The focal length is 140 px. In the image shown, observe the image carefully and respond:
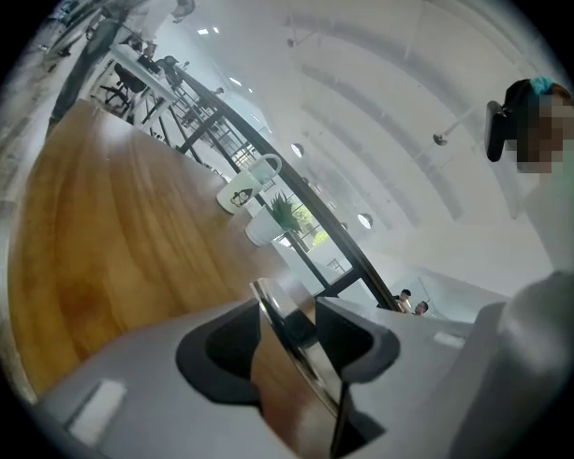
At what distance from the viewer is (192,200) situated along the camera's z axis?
0.891ft

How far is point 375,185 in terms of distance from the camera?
139.90 inches

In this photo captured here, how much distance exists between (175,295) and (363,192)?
4.88 m

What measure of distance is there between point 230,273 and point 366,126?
3920 millimetres

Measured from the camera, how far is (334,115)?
3.05 m

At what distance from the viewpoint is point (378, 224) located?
4.29 metres

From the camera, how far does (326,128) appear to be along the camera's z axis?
3610 millimetres

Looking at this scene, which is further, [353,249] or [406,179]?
[406,179]

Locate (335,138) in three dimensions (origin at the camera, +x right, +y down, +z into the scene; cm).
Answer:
(141.1, -266.2, 359.2)

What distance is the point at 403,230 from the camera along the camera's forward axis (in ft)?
11.73

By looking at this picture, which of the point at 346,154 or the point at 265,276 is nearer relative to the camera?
the point at 265,276

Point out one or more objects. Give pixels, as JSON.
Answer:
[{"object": "metal clip", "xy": [303, 340]}]

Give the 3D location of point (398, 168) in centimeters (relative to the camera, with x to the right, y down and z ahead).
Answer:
(257.4, -142.6, 263.5)

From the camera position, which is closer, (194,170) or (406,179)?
(194,170)

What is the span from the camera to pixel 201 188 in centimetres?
34.4

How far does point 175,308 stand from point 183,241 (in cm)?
10.5

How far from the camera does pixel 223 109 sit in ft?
2.51

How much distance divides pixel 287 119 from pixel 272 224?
5028 mm
